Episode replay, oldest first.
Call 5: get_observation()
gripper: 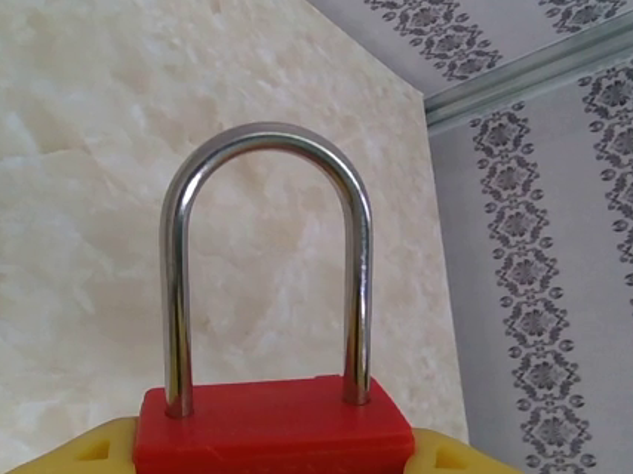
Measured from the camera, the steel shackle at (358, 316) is 8.6 centimetres away.
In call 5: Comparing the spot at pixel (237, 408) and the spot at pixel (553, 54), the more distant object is the spot at pixel (553, 54).
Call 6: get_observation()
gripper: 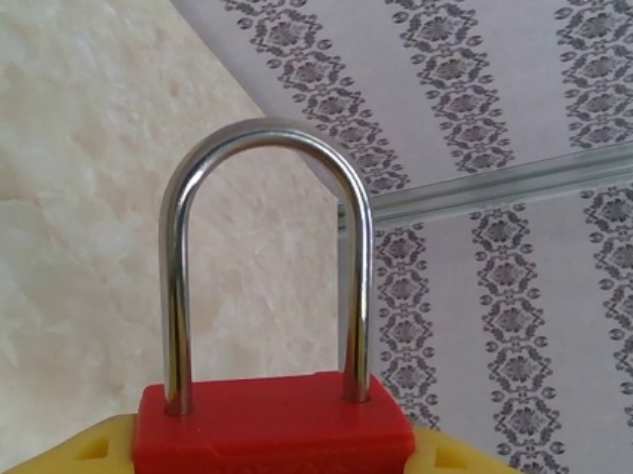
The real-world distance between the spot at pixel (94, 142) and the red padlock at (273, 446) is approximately 35.8 centimetres.
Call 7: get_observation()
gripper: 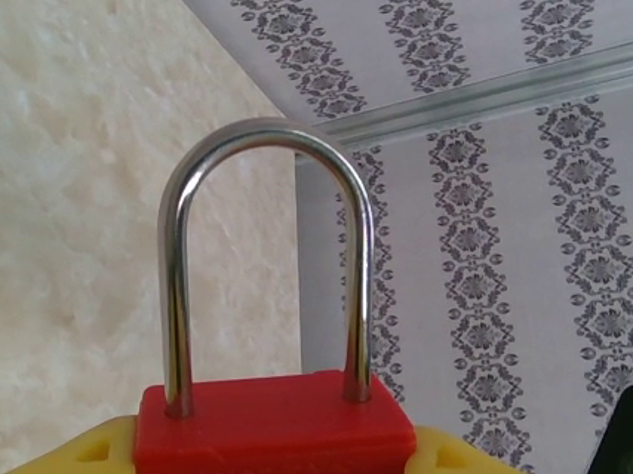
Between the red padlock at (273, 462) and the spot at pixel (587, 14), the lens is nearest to the red padlock at (273, 462).
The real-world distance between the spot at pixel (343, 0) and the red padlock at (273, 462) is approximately 60.5 centimetres.
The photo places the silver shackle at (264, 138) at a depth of 7.6 centimetres.
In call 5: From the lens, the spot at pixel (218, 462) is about 7.4 centimetres away.
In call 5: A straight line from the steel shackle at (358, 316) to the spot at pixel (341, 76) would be 55.2 centimetres long.
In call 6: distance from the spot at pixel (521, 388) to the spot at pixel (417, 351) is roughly 13.0 centimetres
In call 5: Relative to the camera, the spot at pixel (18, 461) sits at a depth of 25.5 centimetres.
